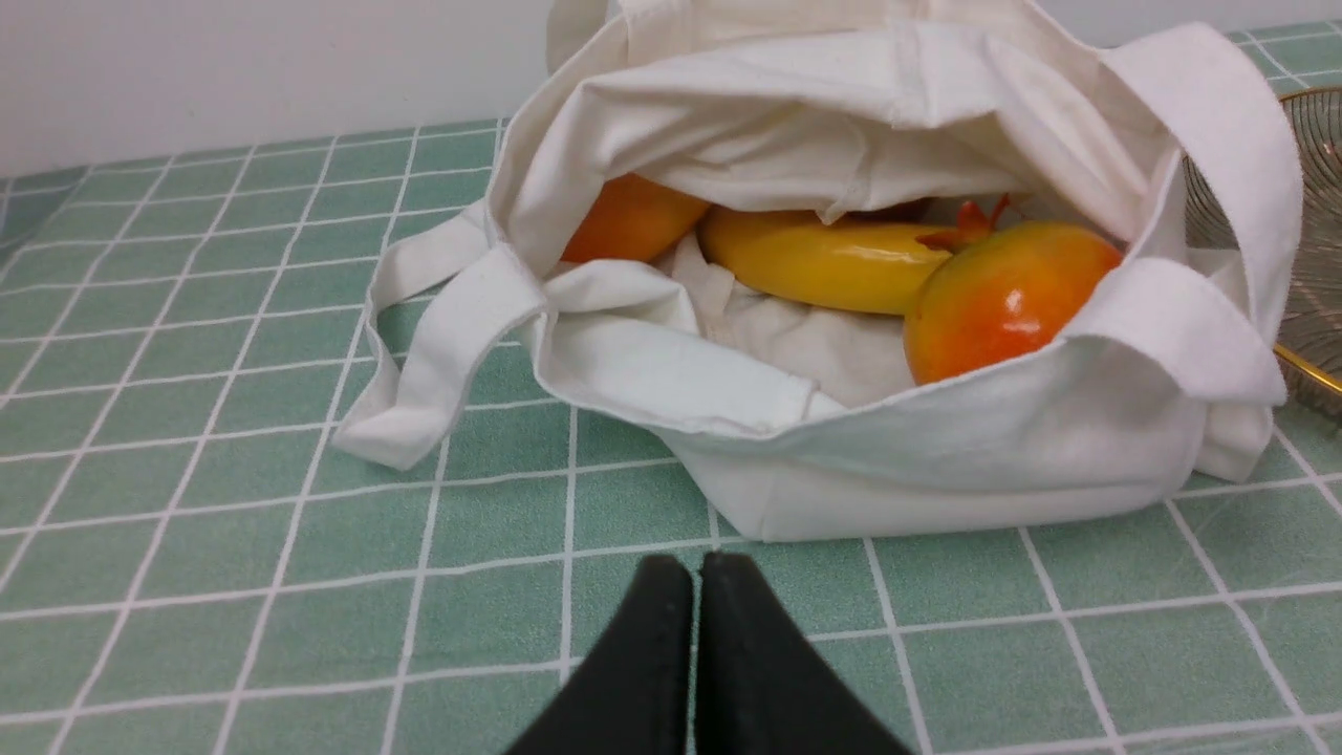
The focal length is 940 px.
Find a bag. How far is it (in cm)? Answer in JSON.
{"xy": [944, 461], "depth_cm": 26.0}
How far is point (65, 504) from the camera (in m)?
0.36
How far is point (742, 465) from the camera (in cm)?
28.0
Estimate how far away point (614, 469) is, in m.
0.35
